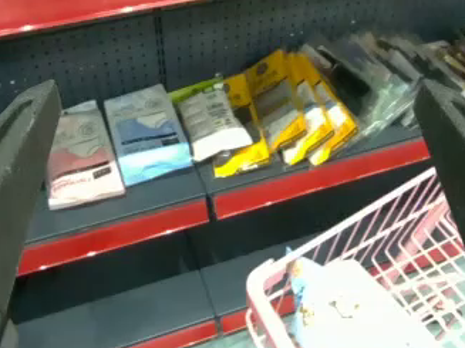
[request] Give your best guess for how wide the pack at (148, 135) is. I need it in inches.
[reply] I'd put it at 4.6 in.
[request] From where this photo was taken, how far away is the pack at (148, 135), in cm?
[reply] It's about 78.3 cm away.
